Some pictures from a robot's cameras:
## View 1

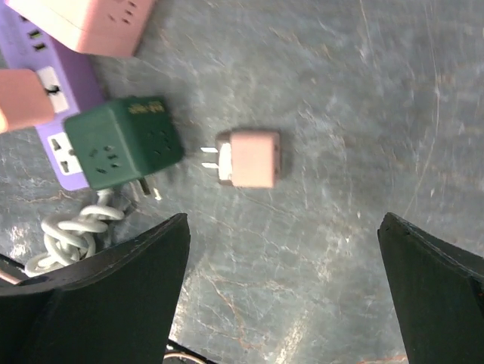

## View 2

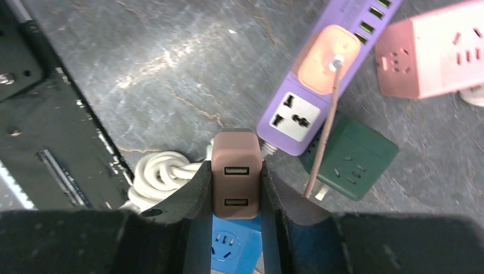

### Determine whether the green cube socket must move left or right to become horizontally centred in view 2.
left

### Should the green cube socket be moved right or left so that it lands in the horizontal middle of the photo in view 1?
right

